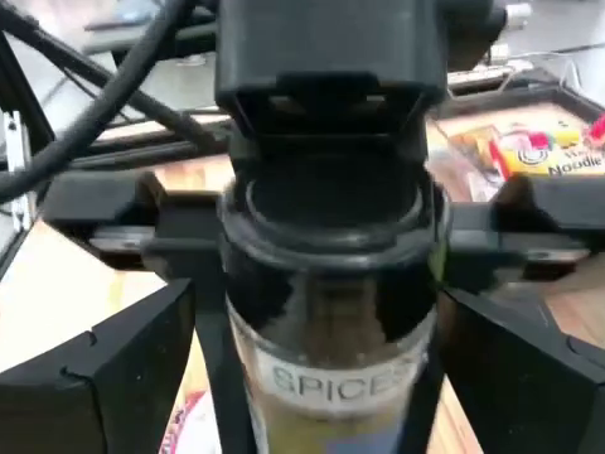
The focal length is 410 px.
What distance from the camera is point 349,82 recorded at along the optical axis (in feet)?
0.262

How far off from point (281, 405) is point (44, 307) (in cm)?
38.5

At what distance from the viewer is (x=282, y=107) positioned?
0.290ft

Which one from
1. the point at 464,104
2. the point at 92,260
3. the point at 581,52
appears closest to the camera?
the point at 92,260

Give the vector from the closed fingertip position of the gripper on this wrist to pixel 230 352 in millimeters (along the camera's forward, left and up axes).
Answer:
(10, 25, -18)

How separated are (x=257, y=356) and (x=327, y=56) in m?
0.061

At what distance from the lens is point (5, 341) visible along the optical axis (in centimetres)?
35.1

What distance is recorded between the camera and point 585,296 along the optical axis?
1.118ft

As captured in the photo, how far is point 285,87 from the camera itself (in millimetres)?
81

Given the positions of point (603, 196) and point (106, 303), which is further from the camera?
point (106, 303)

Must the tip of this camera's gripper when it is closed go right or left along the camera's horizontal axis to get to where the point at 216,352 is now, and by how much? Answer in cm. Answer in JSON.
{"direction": "left", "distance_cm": 2.9}

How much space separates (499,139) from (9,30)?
1.760 feet

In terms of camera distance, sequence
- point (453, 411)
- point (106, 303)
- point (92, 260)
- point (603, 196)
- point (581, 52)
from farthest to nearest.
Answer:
point (581, 52) > point (92, 260) > point (106, 303) > point (453, 411) > point (603, 196)

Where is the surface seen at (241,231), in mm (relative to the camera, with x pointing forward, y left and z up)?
(75, 11, -1)

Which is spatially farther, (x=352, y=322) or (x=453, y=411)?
(x=453, y=411)

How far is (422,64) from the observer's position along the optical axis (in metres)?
0.080

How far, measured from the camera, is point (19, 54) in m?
0.481

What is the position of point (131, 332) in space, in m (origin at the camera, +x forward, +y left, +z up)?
(0.073, 0.031, -0.019)

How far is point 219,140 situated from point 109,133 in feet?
0.716

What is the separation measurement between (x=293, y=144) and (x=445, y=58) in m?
0.039

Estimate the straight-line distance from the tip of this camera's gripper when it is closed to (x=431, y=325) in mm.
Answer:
31

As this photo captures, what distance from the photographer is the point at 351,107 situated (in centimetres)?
8.8

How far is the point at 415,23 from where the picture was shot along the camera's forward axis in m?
0.080

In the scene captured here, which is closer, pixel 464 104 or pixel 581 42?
pixel 464 104

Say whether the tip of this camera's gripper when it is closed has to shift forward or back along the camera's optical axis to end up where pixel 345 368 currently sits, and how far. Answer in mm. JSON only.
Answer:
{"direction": "back", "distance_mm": 31}

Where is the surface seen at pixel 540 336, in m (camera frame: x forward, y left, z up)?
(0.075, -0.042, -0.019)

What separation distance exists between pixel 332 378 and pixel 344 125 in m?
0.056
